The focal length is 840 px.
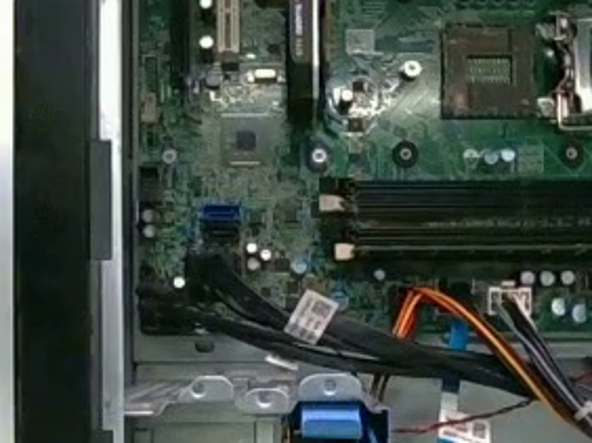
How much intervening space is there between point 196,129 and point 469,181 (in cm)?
12.3

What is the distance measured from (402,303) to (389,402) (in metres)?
0.066

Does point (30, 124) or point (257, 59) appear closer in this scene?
point (30, 124)

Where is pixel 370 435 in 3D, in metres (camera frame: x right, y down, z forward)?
(0.021, 0.061, 0.232)

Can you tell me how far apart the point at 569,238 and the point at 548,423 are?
0.290 feet

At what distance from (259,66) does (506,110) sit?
0.112m

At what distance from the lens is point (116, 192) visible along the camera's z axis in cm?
22.2

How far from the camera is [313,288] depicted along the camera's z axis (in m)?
0.369

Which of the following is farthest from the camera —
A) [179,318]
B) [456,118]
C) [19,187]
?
[456,118]

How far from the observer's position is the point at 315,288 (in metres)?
0.369

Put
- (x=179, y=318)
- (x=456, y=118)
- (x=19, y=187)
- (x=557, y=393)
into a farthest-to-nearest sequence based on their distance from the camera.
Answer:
(x=456, y=118), (x=179, y=318), (x=557, y=393), (x=19, y=187)

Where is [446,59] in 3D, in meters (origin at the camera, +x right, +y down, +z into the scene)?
(0.067, -0.072, 0.383)

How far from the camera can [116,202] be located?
22.2cm

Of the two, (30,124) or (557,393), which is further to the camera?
(557,393)

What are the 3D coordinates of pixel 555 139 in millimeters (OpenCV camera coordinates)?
(117, -36, 381)

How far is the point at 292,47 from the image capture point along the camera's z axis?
0.313 meters

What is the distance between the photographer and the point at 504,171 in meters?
0.378

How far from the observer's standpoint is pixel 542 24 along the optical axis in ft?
1.269

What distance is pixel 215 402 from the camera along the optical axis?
22.9cm

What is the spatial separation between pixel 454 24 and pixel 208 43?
0.110 metres

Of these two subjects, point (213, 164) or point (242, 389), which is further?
point (213, 164)

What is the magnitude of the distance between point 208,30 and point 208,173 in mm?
63

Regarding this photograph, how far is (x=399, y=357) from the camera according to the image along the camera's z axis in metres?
0.308
